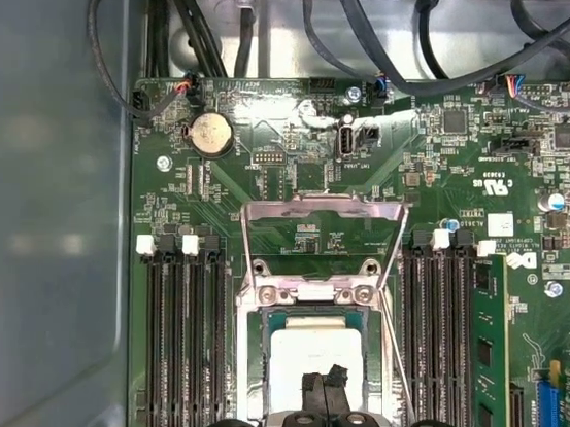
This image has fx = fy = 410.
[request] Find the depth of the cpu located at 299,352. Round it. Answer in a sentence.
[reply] The z-distance from the camera to the cpu located at 299,352 is 19 centimetres.
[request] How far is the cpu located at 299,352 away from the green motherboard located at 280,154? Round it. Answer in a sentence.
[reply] A string stretched from the cpu located at 299,352 to the green motherboard located at 280,154 would measure 10 centimetres.
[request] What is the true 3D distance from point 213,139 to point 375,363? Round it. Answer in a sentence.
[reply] Point 213,139 and point 375,363 sit about 14 centimetres from each other.
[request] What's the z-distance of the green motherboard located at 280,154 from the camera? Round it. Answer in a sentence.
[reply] The green motherboard located at 280,154 sits 21 centimetres from the camera.
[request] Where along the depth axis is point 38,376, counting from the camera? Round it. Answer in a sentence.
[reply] From the lens, point 38,376 is about 13 centimetres away.
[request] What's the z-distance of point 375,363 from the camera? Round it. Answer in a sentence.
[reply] The camera depth at point 375,363 is 20 centimetres.
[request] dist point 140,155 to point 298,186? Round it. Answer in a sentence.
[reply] Point 298,186 lies at a distance from point 140,155 of about 8 centimetres.
